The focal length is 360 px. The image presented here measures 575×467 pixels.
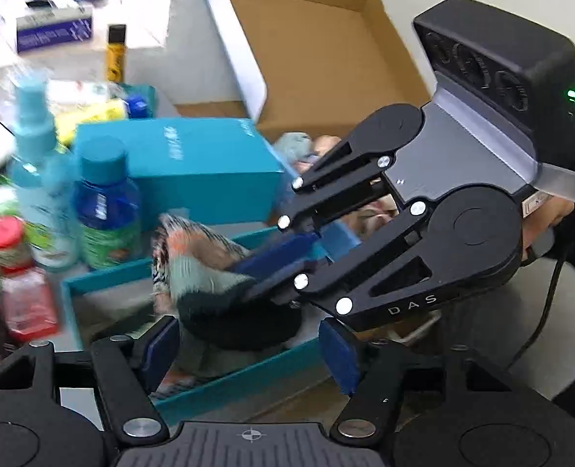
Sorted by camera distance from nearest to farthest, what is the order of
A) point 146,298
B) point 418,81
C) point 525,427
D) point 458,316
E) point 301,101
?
point 525,427 → point 146,298 → point 301,101 → point 458,316 → point 418,81

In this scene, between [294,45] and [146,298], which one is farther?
[294,45]

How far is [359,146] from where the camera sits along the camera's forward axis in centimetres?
19.9

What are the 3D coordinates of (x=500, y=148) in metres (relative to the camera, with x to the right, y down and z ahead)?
(0.095, -0.037, 0.139)

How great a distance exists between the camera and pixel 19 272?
0.200 m

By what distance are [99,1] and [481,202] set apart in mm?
895

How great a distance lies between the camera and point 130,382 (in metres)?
0.076

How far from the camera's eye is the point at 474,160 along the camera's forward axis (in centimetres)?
14.9

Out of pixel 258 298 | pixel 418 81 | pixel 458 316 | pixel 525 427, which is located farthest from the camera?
pixel 418 81

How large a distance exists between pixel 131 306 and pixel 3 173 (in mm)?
200

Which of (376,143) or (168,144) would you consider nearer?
(376,143)

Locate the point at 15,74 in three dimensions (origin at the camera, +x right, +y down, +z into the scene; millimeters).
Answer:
(-357, -217, 356)

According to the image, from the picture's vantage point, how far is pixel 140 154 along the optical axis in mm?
256

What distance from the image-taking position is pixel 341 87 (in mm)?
492

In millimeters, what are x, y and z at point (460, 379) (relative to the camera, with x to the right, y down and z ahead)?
(43, 35, 77)

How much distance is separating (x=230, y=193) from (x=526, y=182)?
21.3 cm

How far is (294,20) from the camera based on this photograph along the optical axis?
1.595 ft

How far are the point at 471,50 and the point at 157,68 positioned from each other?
48.1cm

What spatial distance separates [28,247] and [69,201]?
0.052 metres

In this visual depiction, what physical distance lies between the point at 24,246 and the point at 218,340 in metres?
0.150

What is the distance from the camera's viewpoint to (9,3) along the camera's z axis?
0.403 meters

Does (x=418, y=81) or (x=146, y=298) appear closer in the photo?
(x=146, y=298)

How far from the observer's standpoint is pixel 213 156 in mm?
278
